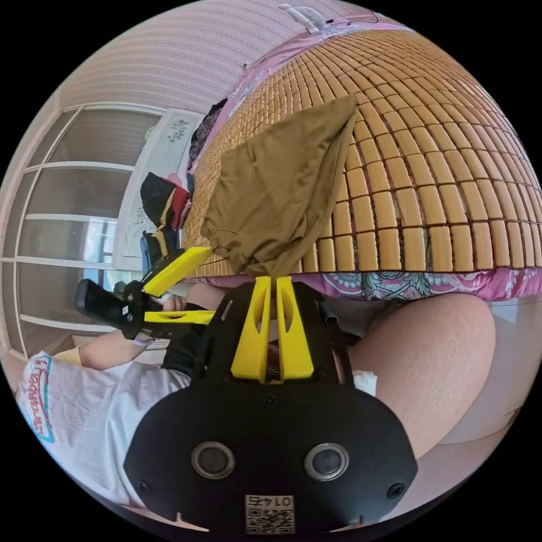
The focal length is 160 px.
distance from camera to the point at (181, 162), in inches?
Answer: Looks like 46 inches.
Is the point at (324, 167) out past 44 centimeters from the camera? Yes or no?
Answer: No
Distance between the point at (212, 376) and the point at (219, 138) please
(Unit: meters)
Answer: Straight line: 0.96 meters.
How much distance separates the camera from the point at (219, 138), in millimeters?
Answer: Roughly 610 millimeters from the viewpoint.
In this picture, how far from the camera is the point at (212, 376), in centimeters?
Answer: The camera is 6 centimeters from the point at (212, 376).
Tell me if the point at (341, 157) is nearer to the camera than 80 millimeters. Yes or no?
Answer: No
